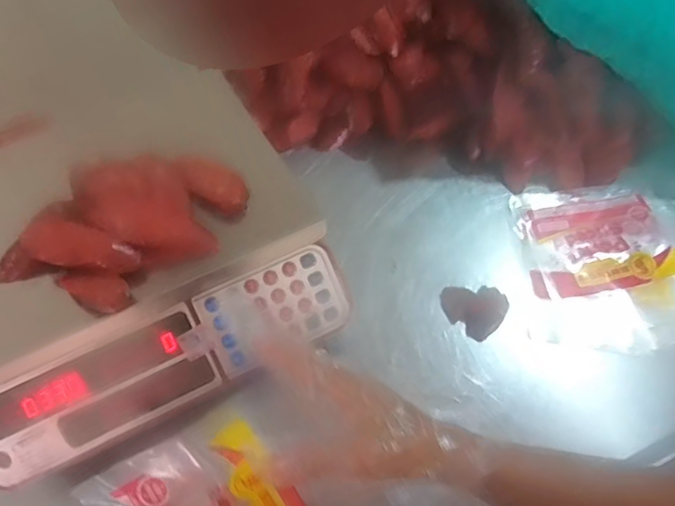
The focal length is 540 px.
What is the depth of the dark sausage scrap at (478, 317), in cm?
55.1
